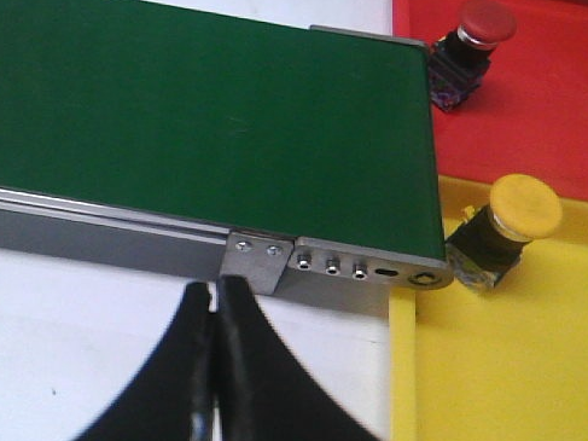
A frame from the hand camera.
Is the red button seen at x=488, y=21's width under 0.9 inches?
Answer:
no
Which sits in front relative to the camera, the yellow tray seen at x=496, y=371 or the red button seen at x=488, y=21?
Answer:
The yellow tray is the nearer one.
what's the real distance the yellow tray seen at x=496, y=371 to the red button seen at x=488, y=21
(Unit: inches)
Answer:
They're about 8 inches apart.
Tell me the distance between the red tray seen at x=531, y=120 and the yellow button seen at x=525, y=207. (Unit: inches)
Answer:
approx 7 inches
